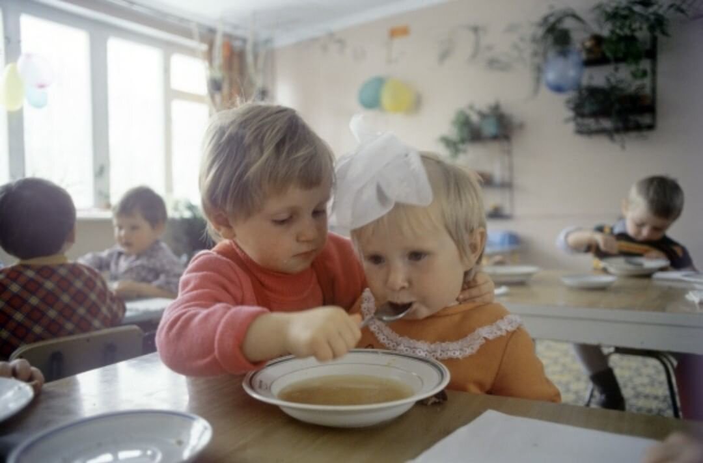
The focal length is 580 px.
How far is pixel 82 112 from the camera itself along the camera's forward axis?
4.89 metres

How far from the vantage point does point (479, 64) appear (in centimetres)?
532

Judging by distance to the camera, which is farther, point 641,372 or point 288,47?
point 288,47

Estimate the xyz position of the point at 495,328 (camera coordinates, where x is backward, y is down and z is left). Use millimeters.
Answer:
(-956, 160, -238)

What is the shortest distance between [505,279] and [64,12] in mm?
4415

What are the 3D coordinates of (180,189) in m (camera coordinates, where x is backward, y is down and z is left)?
(-5.94, -0.43, 1.76)

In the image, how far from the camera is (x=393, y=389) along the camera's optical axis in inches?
30.0

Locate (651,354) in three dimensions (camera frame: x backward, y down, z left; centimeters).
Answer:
(-202, 43, -105)

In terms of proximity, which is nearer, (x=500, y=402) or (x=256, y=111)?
(x=500, y=402)

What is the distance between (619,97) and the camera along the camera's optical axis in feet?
14.9

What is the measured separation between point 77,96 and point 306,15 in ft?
7.99

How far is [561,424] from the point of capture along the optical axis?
0.66 m

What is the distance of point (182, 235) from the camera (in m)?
4.92

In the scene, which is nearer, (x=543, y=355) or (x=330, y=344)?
(x=330, y=344)

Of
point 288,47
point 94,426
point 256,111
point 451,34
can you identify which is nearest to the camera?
point 94,426

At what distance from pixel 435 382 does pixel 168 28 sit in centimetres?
572

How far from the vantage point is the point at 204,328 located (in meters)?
0.72

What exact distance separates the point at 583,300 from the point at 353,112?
15.6 feet

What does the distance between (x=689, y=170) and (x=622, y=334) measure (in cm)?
351

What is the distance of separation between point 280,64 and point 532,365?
626 cm

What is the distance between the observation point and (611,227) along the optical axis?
10.1ft

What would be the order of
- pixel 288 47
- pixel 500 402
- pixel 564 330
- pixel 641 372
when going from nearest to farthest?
1. pixel 500 402
2. pixel 564 330
3. pixel 641 372
4. pixel 288 47

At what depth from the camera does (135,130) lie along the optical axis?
5473mm
